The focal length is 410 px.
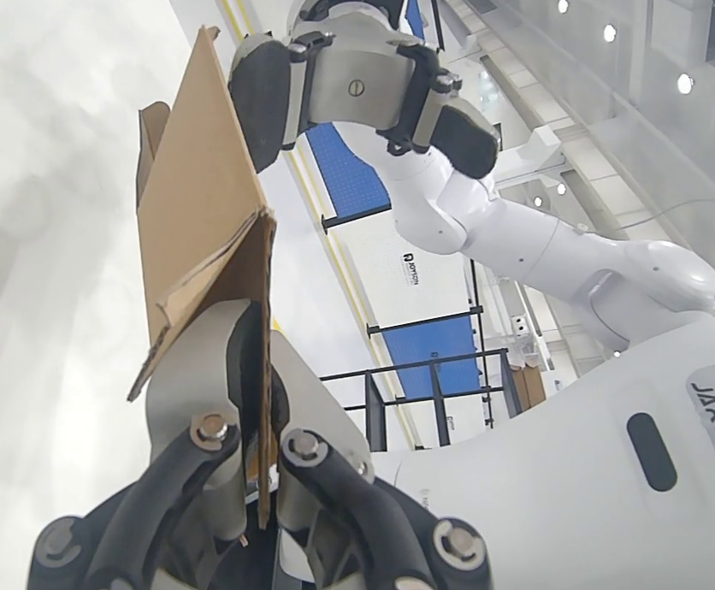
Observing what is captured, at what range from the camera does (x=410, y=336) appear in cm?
406.0

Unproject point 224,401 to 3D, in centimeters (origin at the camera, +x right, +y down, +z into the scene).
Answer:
(-3.0, 2.4, 8.8)

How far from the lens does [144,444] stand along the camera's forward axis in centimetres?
31.2

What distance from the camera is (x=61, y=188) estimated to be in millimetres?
281

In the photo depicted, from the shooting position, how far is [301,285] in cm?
278.3

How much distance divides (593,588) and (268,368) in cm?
42.2

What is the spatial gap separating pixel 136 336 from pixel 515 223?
0.444 metres

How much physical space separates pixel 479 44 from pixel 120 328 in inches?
276.28

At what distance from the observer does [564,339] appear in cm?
487.9

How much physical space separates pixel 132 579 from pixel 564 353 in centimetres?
527.8

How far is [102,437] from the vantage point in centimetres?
26.7

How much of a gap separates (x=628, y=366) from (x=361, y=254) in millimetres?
3412

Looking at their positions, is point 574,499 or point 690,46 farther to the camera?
point 690,46

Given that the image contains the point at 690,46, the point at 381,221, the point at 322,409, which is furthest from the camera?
the point at 690,46

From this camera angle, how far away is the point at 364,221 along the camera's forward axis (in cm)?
365.6

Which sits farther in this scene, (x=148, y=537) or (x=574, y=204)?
(x=574, y=204)

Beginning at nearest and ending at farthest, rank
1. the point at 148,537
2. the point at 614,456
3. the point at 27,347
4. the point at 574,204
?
1. the point at 148,537
2. the point at 27,347
3. the point at 614,456
4. the point at 574,204

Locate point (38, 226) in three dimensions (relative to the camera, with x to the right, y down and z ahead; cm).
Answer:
(-22.3, -5.2, 25.3)

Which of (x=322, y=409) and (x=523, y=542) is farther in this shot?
(x=523, y=542)

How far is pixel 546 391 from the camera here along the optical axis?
192.2 centimetres

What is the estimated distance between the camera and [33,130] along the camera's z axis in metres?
0.265

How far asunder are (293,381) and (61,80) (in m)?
0.363

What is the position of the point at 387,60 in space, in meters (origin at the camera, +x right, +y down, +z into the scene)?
(0.014, -0.120, 0.228)
